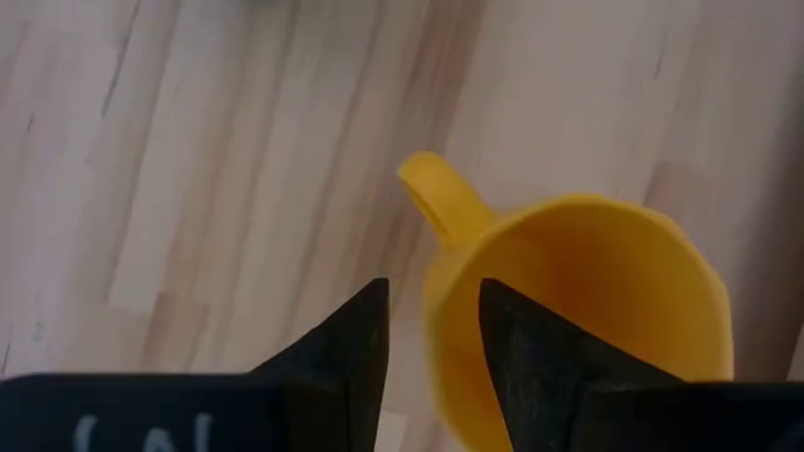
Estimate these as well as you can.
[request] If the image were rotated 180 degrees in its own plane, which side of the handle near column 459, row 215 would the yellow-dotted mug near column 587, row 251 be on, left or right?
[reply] left
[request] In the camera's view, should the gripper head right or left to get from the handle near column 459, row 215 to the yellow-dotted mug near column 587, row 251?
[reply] right
